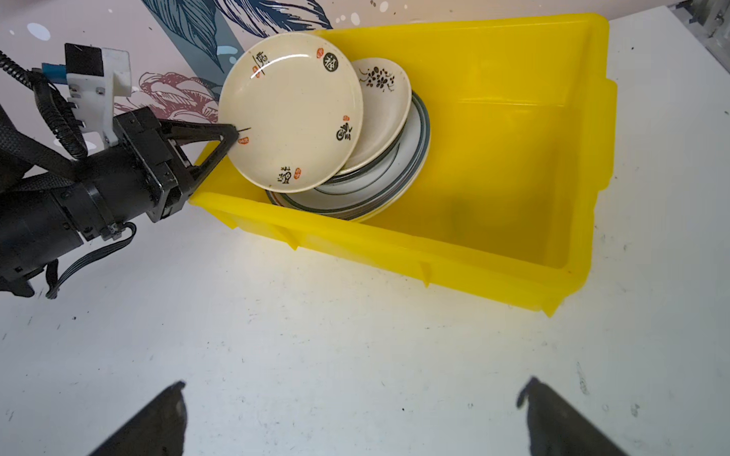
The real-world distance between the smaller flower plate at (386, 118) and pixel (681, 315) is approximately 290 mm.
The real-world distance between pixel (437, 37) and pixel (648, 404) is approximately 338 mm.
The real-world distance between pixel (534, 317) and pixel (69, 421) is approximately 485 mm.
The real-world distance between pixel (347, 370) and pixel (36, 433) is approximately 363 mm.
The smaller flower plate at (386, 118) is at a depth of 359 mm.
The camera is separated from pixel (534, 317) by 291 mm.
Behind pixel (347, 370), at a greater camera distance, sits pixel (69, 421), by 59 mm.
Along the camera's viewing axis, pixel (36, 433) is 381 mm out.
